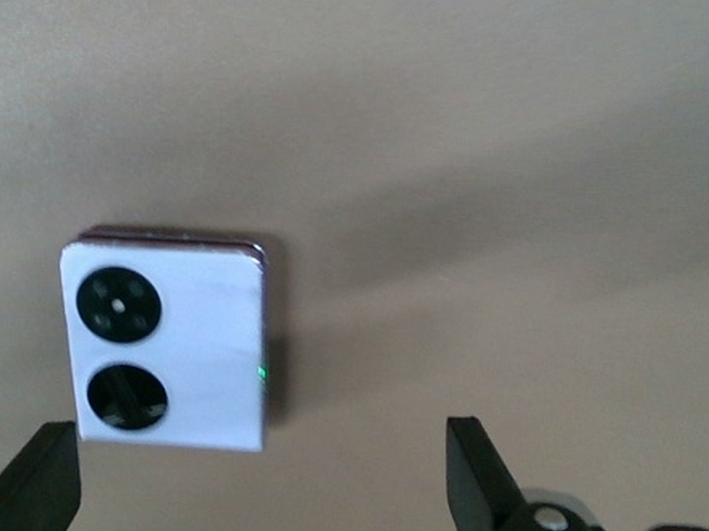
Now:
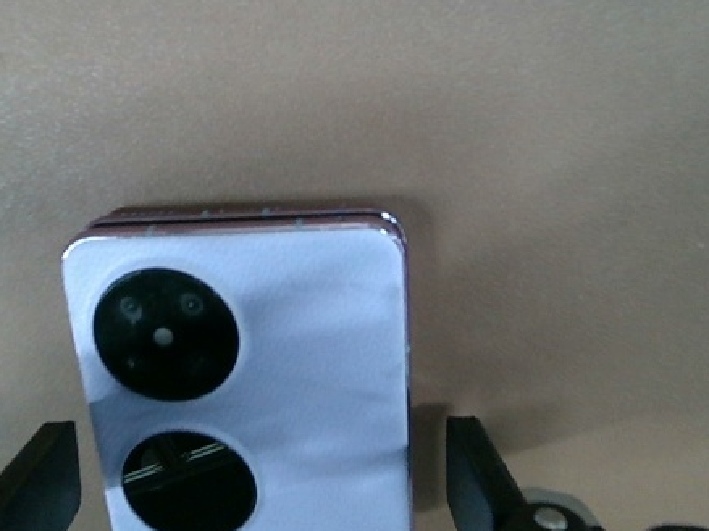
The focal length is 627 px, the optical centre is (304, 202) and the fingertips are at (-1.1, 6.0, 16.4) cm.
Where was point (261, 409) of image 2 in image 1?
[174, 355]
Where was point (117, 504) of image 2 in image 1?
[82, 404]
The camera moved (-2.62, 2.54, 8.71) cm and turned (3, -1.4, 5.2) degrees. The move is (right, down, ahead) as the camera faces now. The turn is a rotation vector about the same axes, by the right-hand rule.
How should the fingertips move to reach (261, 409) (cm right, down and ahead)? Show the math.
Match in image 1: (174, 355)
Lens distortion: small
Without the rotation = (174, 355) rotated by (-3, 1.4, -5.2) degrees = (204, 400)
Shift in x = 204 - 261 = -57 px
Pixels from centre = 204 - 304 = -100 px
Depth = (focal length * move right - pixels from centre * move ahead) / shift = (627 * (-2.62) - (-100) * 8.71) / (-57) = (-1642.74 - (-871)) / (-57) = -771.74 / (-57) = 13.5 cm
Right of the camera = (x - centre x) * depth / focal length = (261 - 304) * 13.5 / 627 = -0.9 cm
Down from the camera = (y - centre y) * depth / focal length = (409 - 202) * 13.5 / 627 = 4.5 cm
From the fingertips = (right, down, depth) - fingertips = (-0.9, 4.5, 13.5) - (-1.1, 6.0, 16.4) = (0.2, -1.5, -2.9) cm
Would the fingertips close on that exact spot? no
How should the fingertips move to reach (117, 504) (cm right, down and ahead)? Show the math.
Match in image 1: (82, 404)
Lens distortion: small
Without the rotation = (82, 404) rotated by (-3, 1.4, -5.2) degrees = (116, 458)
Shift in y = 458 - 504 = -46 px
Pixels from centre = 458 - 202 = 256 px
Depth = (focal length * move down - pixels from centre * move ahead) / shift = (627 * 2.54 - 256 * 8.71) / (-46) = (1592.58 - 2229.76) / (-46) = -637.18 / (-46) = 13.9 cm
Right of the camera = (x - centre x) * depth / focal length = (117 - 304) * 13.9 / 627 = -4.1 cm
Down from the camera = (y - centre y) * depth / focal length = (504 - 202) * 13.9 / 627 = 6.7 cm
From the fingertips = (right, down, depth) - fingertips = (-4.1, 6.7, 13.9) - (-1.1, 6.0, 16.4) = (-3.0, 0.7, -2.5) cm
Would the fingertips close on that exact spot? maybe
